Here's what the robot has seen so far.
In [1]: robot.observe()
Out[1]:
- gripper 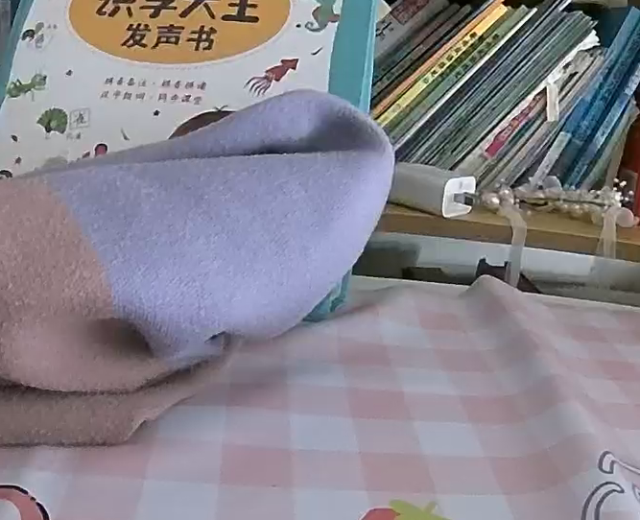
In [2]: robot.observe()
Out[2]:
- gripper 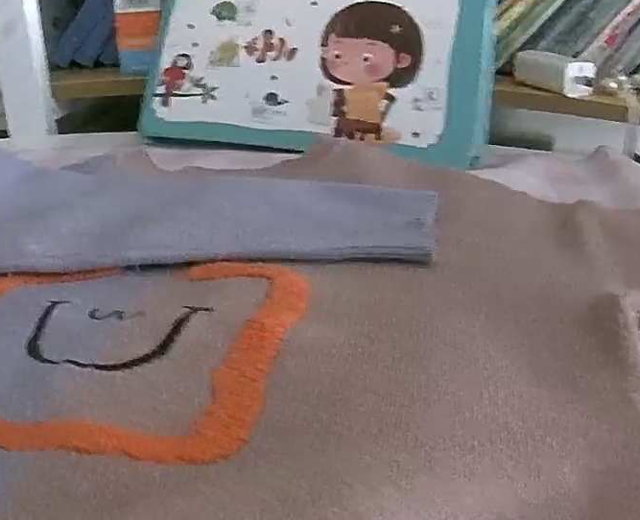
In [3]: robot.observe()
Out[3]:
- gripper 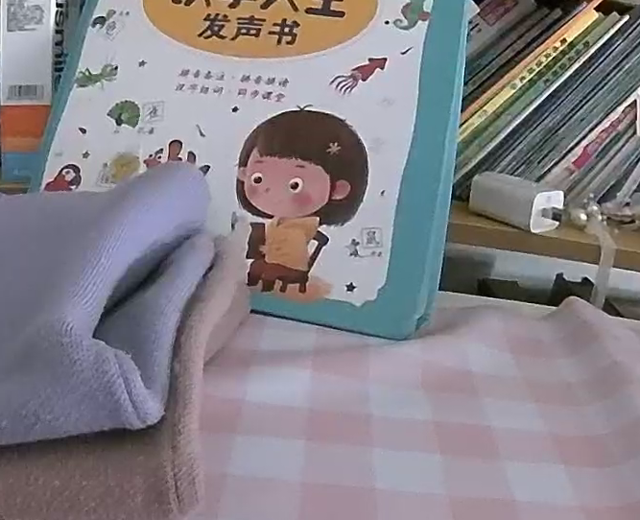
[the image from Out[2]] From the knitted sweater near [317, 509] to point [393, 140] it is 337 mm.
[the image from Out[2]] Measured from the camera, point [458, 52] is 470 mm away.
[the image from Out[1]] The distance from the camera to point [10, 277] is 213 mm.
